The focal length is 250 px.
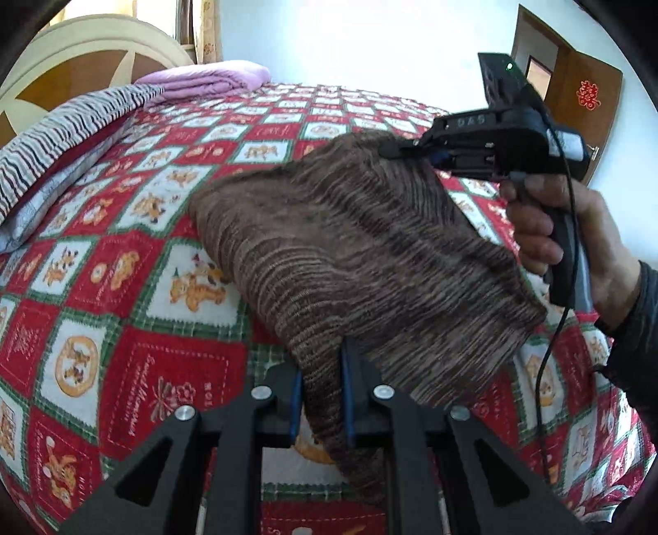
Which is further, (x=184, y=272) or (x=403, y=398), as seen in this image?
(x=184, y=272)

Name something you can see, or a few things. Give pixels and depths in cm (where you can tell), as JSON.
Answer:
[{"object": "striped pillow", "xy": [62, 136]}, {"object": "brown knitted garment", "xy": [362, 247], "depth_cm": 16.6}, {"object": "folded purple blanket", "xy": [206, 80], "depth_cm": 63.8}]

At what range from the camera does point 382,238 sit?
0.171 meters

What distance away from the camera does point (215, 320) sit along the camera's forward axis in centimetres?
15.5

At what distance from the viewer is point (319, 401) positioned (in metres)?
0.097

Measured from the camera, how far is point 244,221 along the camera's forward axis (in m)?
0.147

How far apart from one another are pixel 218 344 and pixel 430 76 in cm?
203.3

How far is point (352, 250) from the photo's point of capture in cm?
16.3

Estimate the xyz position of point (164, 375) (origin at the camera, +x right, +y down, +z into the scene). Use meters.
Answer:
(-0.097, 0.058, 0.125)

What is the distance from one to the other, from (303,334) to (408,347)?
0.216ft

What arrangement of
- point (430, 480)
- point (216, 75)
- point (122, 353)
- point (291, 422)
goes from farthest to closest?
point (216, 75) > point (122, 353) > point (291, 422) > point (430, 480)

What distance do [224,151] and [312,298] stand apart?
33.3cm

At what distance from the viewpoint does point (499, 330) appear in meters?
0.145

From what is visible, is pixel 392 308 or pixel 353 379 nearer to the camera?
pixel 353 379

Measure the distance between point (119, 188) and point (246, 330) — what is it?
0.302 metres

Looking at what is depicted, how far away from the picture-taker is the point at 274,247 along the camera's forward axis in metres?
0.130

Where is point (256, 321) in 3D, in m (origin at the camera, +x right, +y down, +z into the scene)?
(-0.042, 0.027, 0.159)

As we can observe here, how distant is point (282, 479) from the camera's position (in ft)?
0.331
